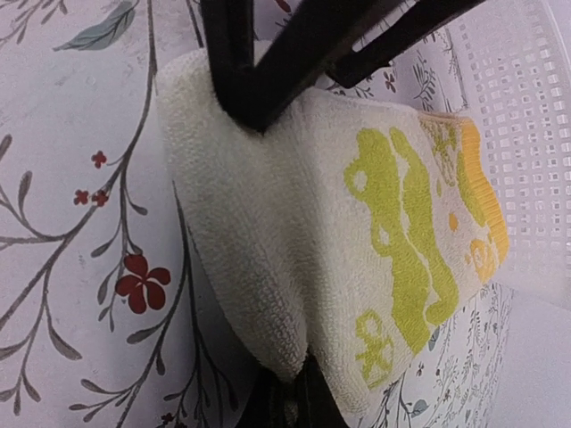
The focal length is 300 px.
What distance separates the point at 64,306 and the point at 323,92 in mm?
104

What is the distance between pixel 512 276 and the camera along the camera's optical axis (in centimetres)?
20.6

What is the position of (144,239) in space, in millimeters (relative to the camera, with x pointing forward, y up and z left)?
(72, -7, 37)

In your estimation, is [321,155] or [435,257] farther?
[435,257]

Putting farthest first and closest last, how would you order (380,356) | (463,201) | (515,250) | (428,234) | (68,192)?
(515,250)
(463,201)
(428,234)
(380,356)
(68,192)

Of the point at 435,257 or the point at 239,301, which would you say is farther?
the point at 435,257

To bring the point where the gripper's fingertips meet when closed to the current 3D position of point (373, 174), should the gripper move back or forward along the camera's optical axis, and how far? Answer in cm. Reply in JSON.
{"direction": "forward", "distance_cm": 2.0}

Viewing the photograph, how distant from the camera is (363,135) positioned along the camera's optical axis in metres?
0.112

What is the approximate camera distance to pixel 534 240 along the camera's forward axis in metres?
0.186

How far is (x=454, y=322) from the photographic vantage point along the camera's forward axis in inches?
8.02

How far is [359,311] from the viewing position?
0.332 ft

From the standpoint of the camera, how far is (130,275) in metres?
0.070

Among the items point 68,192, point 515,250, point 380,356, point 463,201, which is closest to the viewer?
point 68,192

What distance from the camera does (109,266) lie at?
0.066m

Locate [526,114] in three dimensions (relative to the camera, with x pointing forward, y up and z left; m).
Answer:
(0.179, 0.077, -0.189)

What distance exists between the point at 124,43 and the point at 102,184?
0.041m

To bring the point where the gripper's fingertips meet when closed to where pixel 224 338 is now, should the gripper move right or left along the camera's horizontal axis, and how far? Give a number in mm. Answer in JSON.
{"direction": "left", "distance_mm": 20}

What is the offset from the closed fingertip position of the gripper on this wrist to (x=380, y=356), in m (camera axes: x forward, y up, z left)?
(0.014, -0.005, -0.036)

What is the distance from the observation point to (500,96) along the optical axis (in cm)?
19.7

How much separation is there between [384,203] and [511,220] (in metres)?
0.173

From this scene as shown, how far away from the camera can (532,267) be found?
0.188 metres

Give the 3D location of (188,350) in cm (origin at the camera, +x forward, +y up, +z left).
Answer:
(7.8, -4.0, 2.8)

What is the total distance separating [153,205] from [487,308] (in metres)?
0.345

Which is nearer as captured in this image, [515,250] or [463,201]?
[463,201]

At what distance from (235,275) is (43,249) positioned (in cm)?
5.1

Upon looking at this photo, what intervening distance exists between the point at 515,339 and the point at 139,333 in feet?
1.832

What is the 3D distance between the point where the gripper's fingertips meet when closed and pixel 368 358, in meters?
0.031
